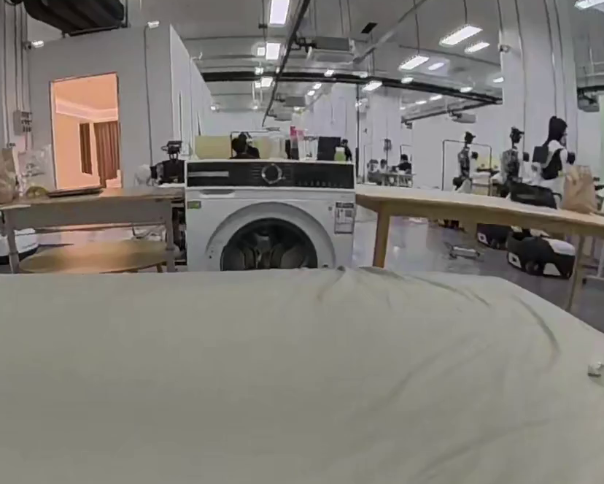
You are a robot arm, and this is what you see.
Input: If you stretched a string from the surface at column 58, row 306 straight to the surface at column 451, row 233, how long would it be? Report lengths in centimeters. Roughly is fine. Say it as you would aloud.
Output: Five hundred ninety-four centimetres
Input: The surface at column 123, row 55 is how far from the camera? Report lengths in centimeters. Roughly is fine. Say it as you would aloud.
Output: Five hundred sixty-seven centimetres
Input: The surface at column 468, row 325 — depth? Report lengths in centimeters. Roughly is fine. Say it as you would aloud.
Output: Seventy-one centimetres
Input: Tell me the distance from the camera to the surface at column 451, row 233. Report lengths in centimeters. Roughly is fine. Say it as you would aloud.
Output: Five hundred ninety-eight centimetres
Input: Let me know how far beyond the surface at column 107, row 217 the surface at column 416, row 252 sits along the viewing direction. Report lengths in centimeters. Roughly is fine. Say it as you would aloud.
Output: Three hundred seven centimetres
